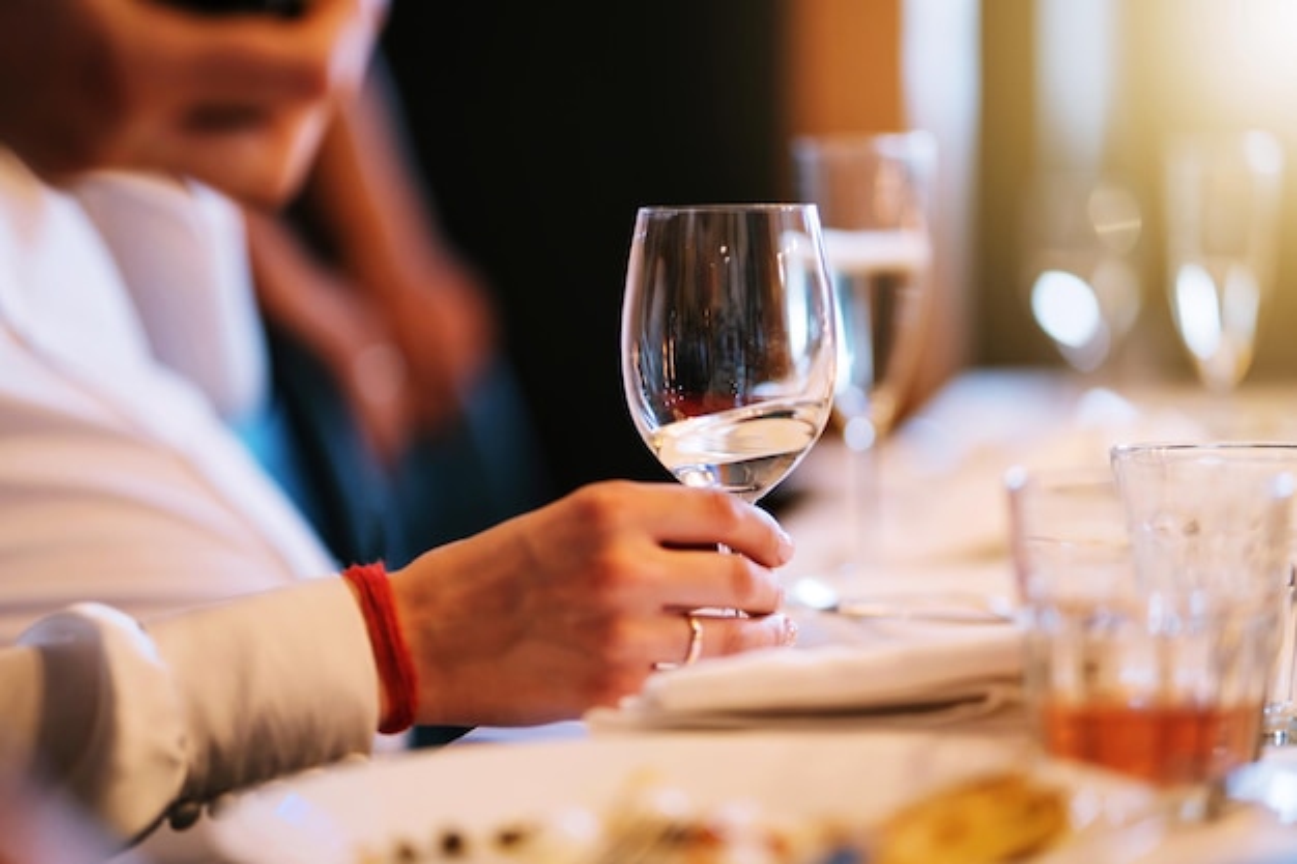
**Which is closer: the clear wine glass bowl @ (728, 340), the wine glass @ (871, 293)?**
clear wine glass bowl

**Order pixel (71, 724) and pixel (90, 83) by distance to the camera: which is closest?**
pixel (71, 724)

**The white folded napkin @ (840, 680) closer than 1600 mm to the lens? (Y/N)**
Y

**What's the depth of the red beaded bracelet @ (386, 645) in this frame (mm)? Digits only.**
1076

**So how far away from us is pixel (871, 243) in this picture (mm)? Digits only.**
1492

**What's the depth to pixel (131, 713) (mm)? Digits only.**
1009

